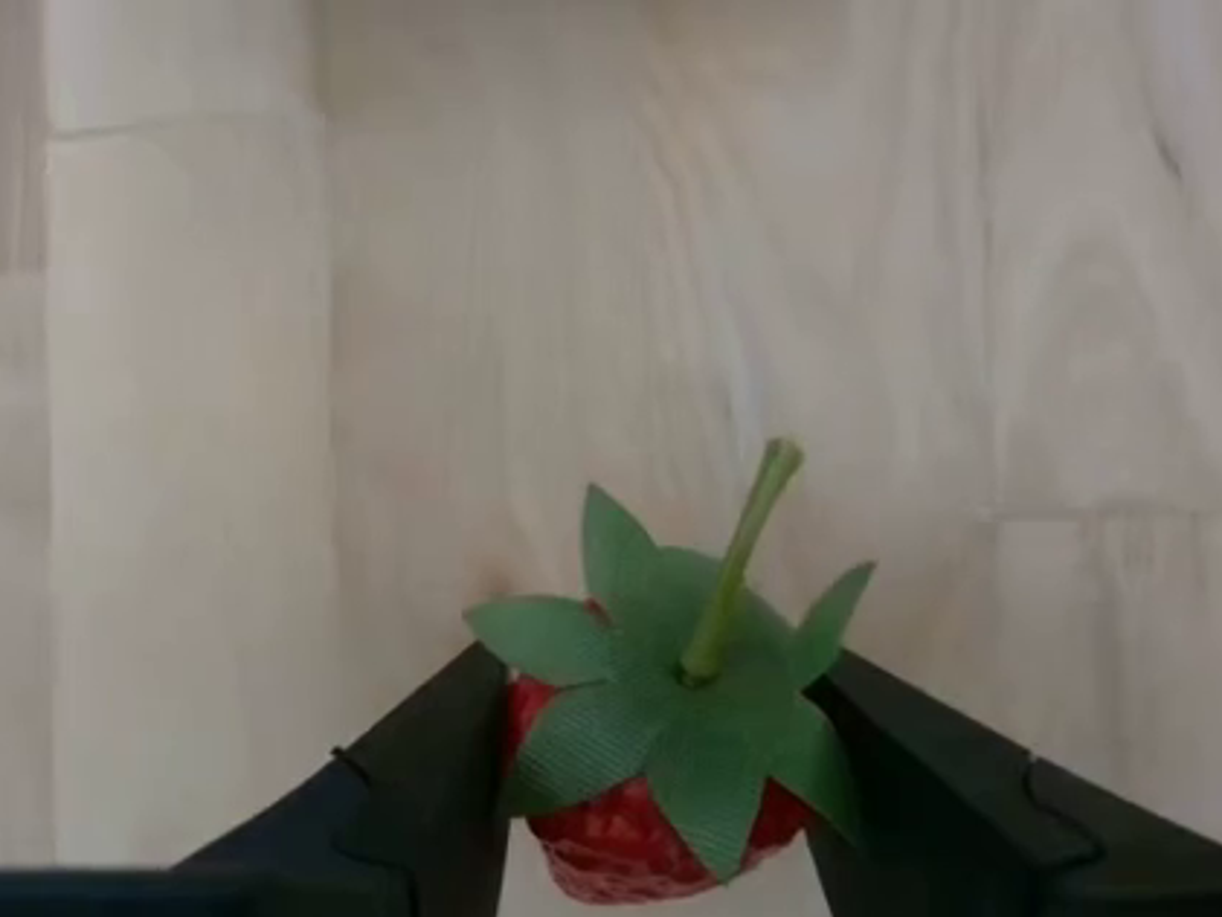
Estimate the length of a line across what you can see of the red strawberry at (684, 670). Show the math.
Real size ≈ 3.6 cm
Opposite edges: (654, 542), (733, 881)
Size in pixels = √((733 − 654)² + (881 − 542)²) = 348 px
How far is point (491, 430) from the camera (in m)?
0.142
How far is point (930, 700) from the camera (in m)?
0.085
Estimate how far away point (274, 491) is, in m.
0.148
